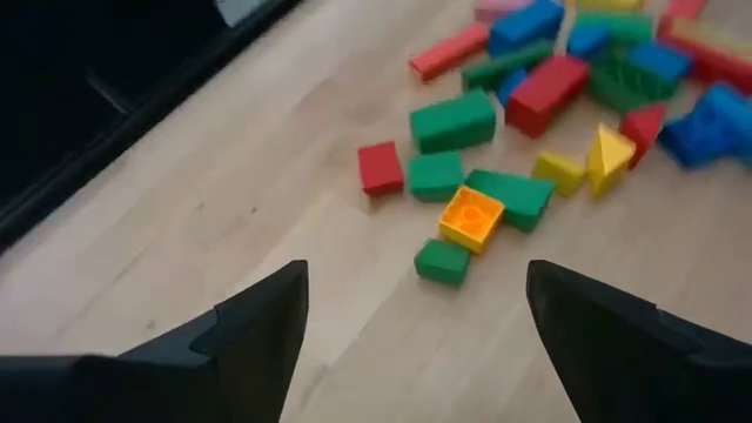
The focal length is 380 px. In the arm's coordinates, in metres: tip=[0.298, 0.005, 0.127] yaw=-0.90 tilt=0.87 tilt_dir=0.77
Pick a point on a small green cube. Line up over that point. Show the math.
Small green cube: pixel (444, 261)
Spot straight below the gripper: (424, 360)
Offset right in the image: about 0.016 m
Offset up in the image: about 0.056 m
Image right, in the arm's axes = (cos(yaw), sin(yaw)) = (cos(-0.90), sin(-0.90)) = (0.622, -0.783)
Image up, in the arm's axes = (-sin(yaw), cos(yaw)) = (0.783, 0.622)
Move = offset right * image right + offset up * image up = 0.016 * (0.622, -0.783) + 0.056 * (0.783, 0.622) = (0.054, 0.022) m
Goal = tip + move = (0.298, 0.005) + (0.054, 0.022) = (0.352, 0.027) m
Distance to move = sqrt(0.054^2 + 0.022^2) = 0.058 m
Lined up before moving (within 0.02 m)? 0.058 >= 0.02, so no
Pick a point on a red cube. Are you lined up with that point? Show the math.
Red cube: pixel (378, 168)
Spot straight below the gripper: (424, 360)
Offset right in the image: about -0.026 m
Offset up in the image: about 0.132 m
Image right, in the arm's axes = (cos(yaw), sin(yaw)) = (cos(-0.90), sin(-0.90)) = (0.622, -0.783)
Image up, in the arm's axes = (-sin(yaw), cos(yaw)) = (0.783, 0.622)
Move = offset right * image right + offset up * image up = -0.026 * (0.622, -0.783) + 0.132 * (0.783, 0.622) = (0.087, 0.102) m
Goal = tip + move = (0.298, 0.005) + (0.087, 0.102) = (0.385, 0.107) m
Distance to move = sqrt(0.087^2 + 0.102^2) = 0.134 m
Lined up (within 0.02 m)? 0.134 >= 0.02, so no
